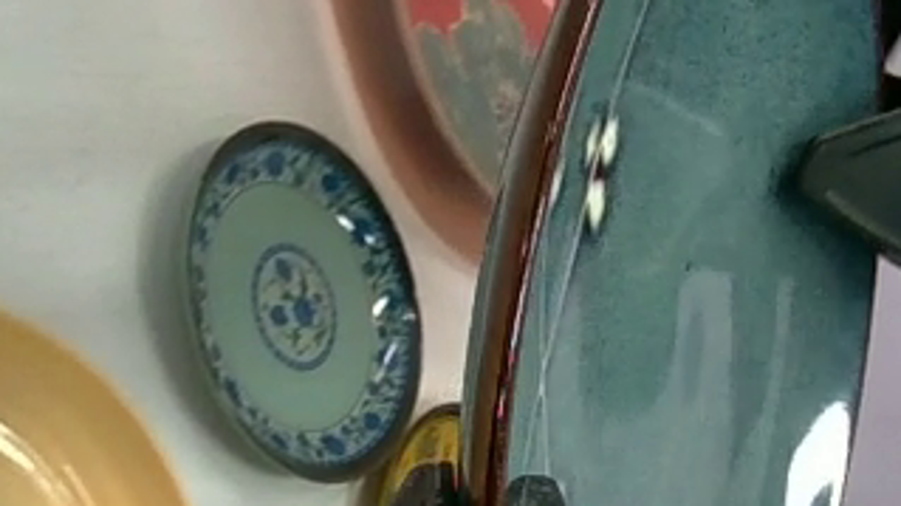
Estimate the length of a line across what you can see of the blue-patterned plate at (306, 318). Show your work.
Physical size ≈ 14.9 cm
Edge pixels: (258, 125), (346, 478)
Apparent size = sqrt((346 - 258)^2 + (478 - 125)^2) = 364 px
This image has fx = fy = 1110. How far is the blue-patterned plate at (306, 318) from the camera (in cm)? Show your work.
Distance = focal length * physical size / apparent size = 1110 * 14.9 / 364 = 45.4 cm
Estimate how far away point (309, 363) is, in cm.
46.9
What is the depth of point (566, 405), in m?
0.181
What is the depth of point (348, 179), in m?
0.499
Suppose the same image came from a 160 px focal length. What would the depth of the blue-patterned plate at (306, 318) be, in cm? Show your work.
Distance = focal length * physical size / apparent size = 160 * 14.9 / 364 = 6.5 cm
